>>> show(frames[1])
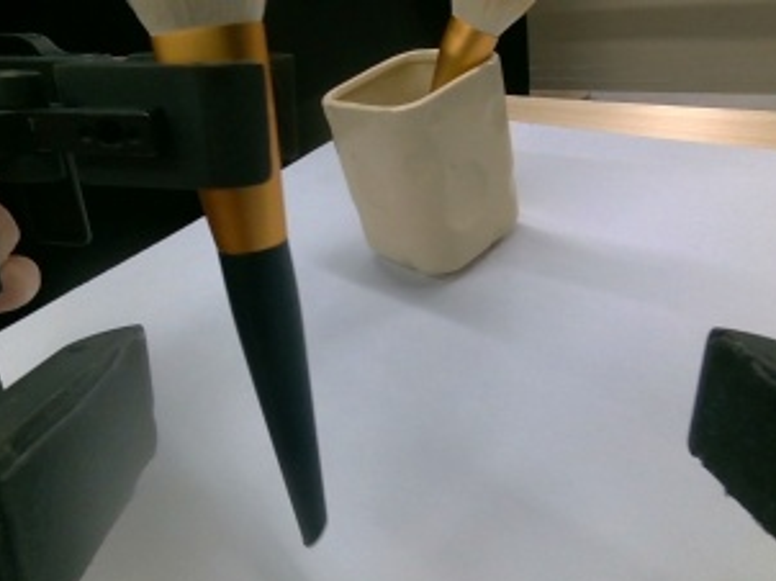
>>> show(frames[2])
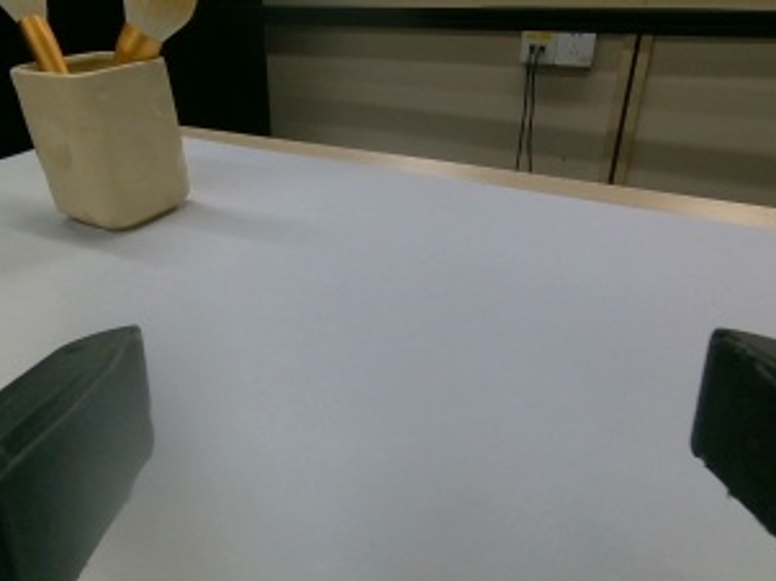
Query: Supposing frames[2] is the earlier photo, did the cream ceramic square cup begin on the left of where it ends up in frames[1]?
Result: Yes
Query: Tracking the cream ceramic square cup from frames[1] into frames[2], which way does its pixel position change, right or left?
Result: Left
